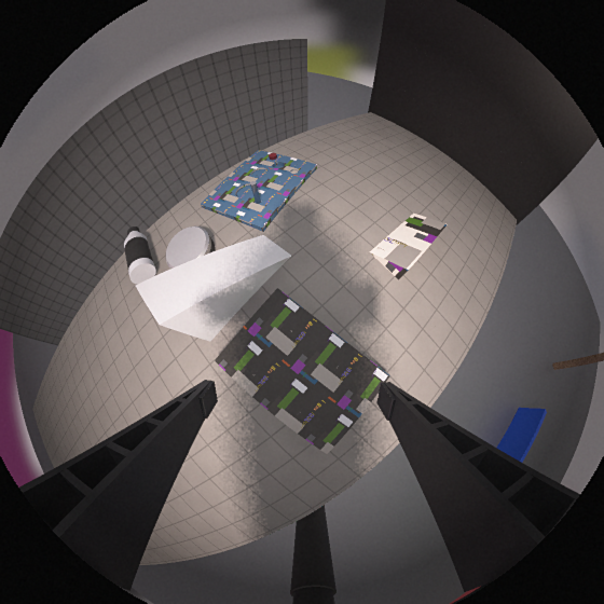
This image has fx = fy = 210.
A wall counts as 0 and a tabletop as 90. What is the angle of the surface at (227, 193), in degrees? 90°
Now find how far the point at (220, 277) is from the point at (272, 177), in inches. 10.0 in
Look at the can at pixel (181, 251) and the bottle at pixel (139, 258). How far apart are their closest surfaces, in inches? 1.2 in
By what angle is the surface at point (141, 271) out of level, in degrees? 89°
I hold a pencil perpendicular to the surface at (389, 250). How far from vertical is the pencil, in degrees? 30°
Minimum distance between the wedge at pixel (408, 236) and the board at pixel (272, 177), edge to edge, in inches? 6.7 in
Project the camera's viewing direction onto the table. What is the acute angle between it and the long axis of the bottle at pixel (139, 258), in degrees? 33°
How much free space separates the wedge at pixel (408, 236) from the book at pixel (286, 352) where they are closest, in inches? 5.2 in
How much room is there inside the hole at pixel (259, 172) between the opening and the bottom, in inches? 0.2 in
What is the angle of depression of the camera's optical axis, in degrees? 73°
